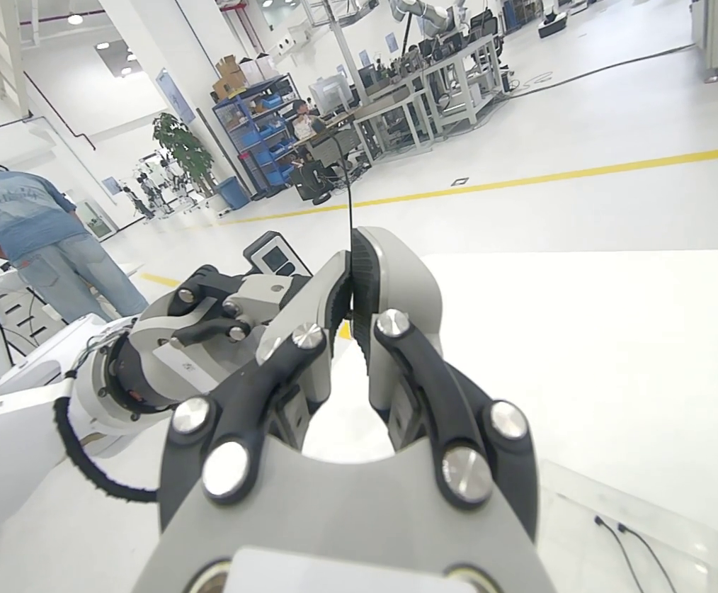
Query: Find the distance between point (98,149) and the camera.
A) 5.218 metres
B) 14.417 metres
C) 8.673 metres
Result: A
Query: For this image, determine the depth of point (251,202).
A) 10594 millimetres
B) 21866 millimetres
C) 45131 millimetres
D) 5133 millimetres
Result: D
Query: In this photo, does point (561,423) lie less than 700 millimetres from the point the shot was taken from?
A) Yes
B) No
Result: A
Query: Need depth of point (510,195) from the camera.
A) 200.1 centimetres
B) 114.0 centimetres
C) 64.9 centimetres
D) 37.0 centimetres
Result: A
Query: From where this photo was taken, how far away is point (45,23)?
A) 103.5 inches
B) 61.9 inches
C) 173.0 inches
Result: C
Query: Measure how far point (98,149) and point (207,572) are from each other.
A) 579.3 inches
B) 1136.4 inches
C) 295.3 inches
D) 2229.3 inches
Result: C
